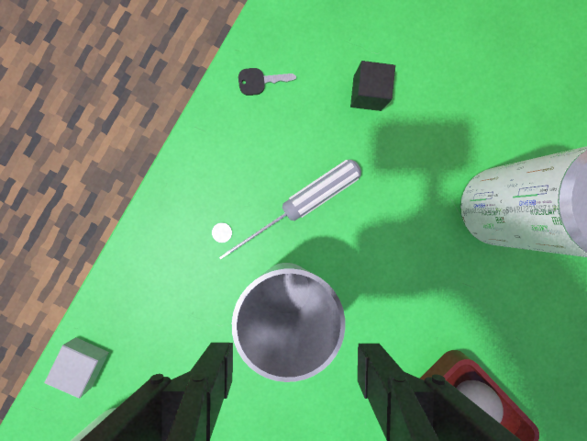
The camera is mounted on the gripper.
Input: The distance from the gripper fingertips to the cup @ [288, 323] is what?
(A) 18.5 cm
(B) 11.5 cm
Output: B
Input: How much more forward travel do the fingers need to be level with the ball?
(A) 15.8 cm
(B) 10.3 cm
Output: B
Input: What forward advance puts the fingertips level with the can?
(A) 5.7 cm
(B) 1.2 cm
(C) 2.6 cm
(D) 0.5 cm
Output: A
